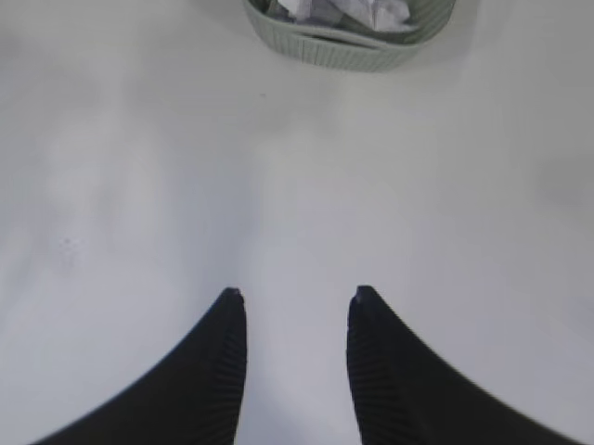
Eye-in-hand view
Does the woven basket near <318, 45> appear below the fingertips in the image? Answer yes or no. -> No.
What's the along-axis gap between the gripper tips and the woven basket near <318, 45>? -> Still 0.236 meters.
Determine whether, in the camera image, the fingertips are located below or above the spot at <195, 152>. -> In the camera image, the fingertips are below the spot at <195, 152>.
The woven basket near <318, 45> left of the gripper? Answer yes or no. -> No.
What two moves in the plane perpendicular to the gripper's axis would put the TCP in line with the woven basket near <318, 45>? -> Go 0.022 meters right and 0.042 meters up.
